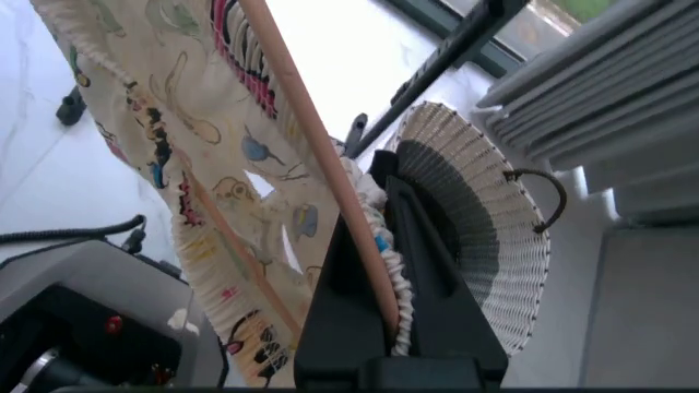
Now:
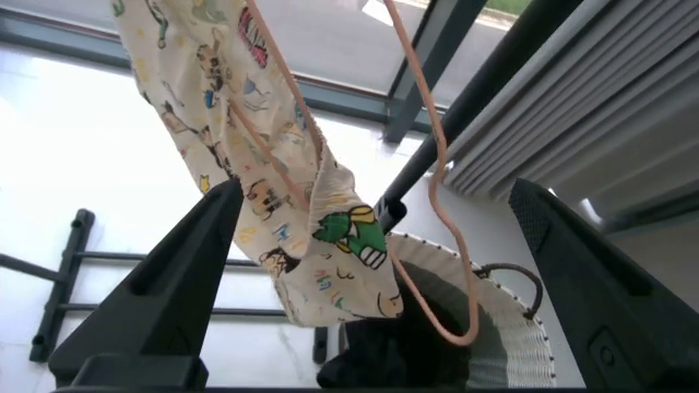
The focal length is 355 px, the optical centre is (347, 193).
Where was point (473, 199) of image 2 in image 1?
[508, 148]
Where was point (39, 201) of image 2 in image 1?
out of view
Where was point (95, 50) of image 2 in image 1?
out of view
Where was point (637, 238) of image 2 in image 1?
[645, 239]
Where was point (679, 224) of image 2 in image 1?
[694, 233]
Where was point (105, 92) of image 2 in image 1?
out of view
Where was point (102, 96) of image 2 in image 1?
out of view
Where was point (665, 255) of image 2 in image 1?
[667, 259]
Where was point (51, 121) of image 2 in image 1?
out of view
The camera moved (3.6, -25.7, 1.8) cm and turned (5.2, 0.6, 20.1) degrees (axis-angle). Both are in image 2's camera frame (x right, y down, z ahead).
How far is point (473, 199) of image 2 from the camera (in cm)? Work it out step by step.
Same point in image 1: (508, 148)
Lens distortion: small
With the camera's turn undone = (508, 148) rotated by (-5.2, -0.6, -20.1) degrees = (482, 129)
Parallax in y = 129 − 199 = -70 px
Pixels from centre = 129 − 193 = -64 px
Depth = (focal length × move down − pixels from centre × move ahead) ÷ parallax = (355 × (-25.7) − (-64) × 1.8) ÷ (-70) = (-9123.5 − (-115.2)) ÷ (-70) = -9008.3 ÷ (-70) = 128.7 cm
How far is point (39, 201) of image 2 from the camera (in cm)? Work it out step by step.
Same point in image 1: out of view, so can't triangulate
Depth ≈ 93.5 cm
